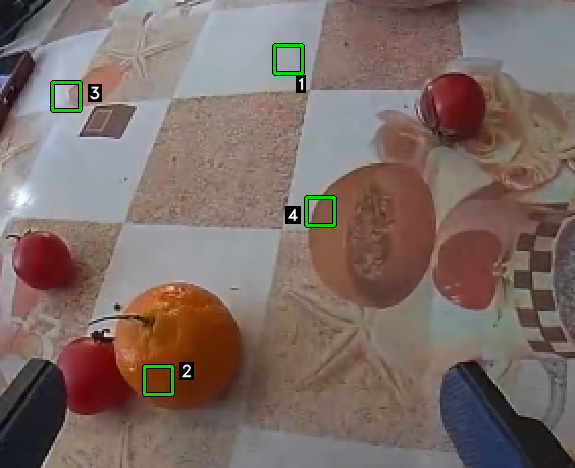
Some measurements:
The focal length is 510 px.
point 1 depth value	21.2 centimetres
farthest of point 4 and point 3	point 3
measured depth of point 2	12.7 centimetres
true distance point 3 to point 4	15.7 centimetres
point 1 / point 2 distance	14.7 centimetres
